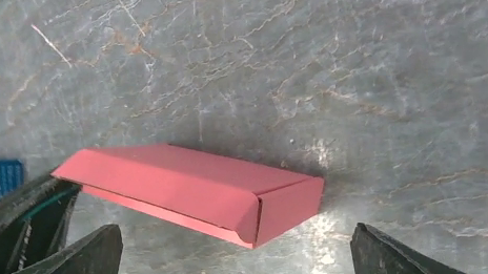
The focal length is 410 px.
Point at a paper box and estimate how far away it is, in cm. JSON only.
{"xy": [244, 203], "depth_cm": 18.5}
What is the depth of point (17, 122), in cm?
40.8
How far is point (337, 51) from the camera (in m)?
0.244
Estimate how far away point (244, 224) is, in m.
0.181
